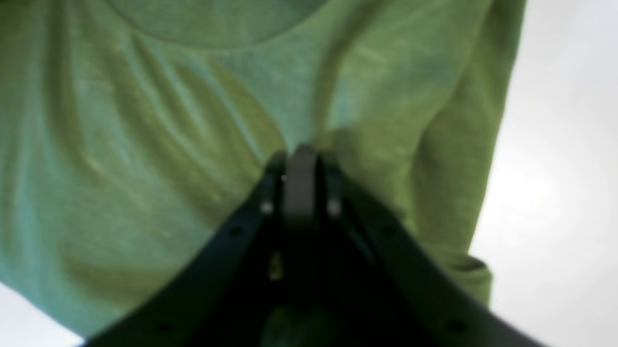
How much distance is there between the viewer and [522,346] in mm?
52

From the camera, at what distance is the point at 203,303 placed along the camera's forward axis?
62 millimetres

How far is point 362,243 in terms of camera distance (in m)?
0.08

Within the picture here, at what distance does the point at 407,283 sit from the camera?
2.62 inches

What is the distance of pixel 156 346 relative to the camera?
0.169 feet

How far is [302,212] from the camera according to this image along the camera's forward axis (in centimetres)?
9.0

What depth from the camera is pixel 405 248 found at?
76 millimetres

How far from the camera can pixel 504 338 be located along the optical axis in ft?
0.17
